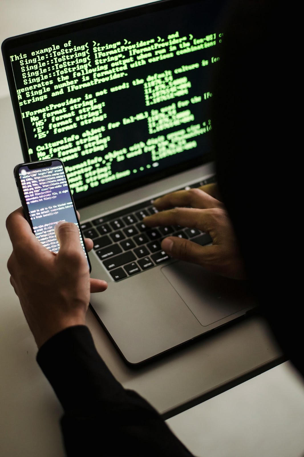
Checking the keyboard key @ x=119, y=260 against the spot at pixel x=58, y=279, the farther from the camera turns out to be the keyboard key @ x=119, y=260.
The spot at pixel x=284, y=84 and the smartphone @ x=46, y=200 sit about 12.2 inches from each other.
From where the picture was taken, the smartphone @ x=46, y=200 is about 25.4 inches away.
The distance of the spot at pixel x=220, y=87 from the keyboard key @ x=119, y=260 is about 12.0 inches.
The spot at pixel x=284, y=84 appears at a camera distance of 16.6 inches.
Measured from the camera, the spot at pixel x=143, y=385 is 23.6 inches away.
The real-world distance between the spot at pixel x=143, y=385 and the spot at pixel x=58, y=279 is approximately 5.4 inches.
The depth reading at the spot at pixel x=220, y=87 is 17.2 inches.
